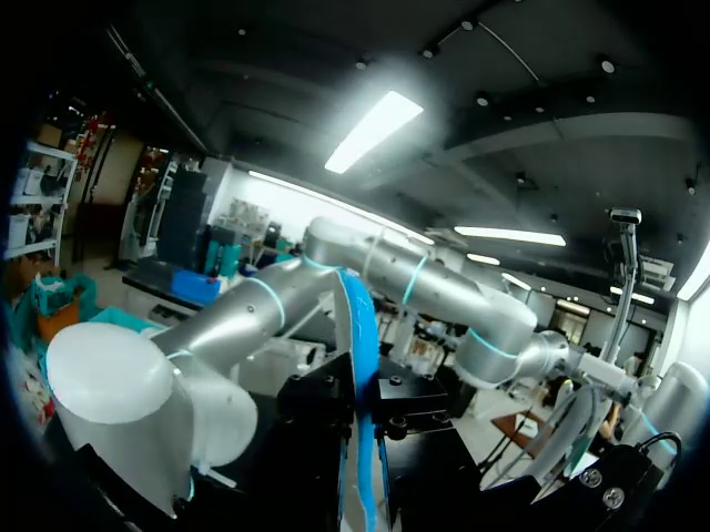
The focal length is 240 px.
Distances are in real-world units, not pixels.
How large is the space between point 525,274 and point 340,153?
5.101 m

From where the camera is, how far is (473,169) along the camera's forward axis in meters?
2.644

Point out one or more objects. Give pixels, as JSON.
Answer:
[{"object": "insole", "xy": [357, 432]}]

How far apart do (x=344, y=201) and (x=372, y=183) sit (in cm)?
101.4

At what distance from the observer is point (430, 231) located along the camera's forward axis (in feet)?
17.656

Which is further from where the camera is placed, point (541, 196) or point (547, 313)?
point (547, 313)

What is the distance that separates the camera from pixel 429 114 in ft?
7.009

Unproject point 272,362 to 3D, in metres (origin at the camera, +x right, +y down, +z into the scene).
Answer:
(-0.879, 0.891, 2.067)

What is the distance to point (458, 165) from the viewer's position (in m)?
2.696

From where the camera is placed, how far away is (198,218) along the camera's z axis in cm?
142.5

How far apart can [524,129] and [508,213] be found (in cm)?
240.8

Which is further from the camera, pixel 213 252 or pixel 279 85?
pixel 279 85

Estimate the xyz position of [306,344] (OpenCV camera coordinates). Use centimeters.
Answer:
(-32.2, 42.0, 130.4)

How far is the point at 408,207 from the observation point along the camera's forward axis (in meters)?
5.219

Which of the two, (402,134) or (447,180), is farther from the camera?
(447,180)

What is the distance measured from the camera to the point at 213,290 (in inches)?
50.30

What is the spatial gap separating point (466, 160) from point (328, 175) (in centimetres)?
307.5

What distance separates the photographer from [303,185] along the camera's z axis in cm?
480.6
